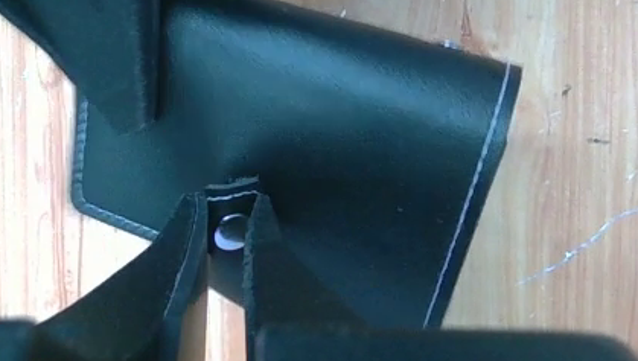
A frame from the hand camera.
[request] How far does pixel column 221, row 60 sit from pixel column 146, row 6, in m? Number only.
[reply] 0.021
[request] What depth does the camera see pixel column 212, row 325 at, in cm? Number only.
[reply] 10.4
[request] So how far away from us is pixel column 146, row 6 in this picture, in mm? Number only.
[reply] 132
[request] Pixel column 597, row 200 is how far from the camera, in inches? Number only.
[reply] 8.5
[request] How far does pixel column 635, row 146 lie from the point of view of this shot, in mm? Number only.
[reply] 214
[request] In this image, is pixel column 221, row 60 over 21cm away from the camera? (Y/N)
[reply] N.
